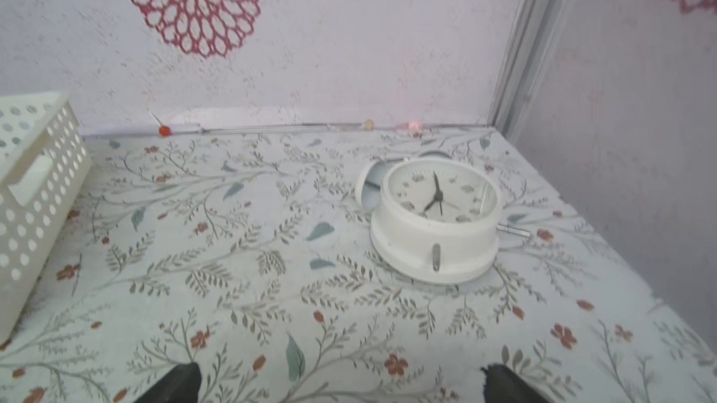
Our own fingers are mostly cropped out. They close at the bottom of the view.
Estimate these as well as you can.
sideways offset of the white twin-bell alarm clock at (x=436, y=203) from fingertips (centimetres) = right: 8
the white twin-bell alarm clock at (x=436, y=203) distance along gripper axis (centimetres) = 19
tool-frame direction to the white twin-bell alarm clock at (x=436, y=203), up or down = down
